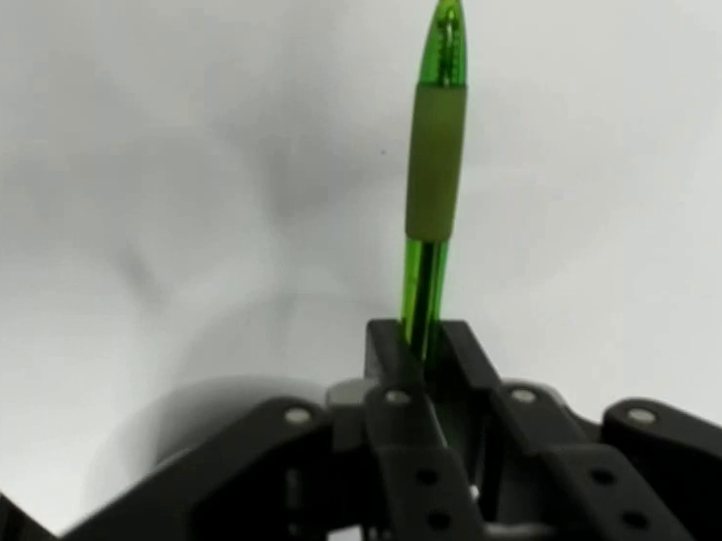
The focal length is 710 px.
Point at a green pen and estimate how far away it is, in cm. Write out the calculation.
Location: (439, 115)
Opposite edges: (408, 175), (458, 180)
Size in the image = √((458 − 408)² + (180 − 175)²) = 50 px
True size ≈ 1.0 cm
Depth = focal length × true size / size in the image = 710 × 1.0 / 50 = 14.2 cm
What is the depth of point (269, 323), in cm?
34.2
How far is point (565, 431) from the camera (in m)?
0.117
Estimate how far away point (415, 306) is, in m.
0.160
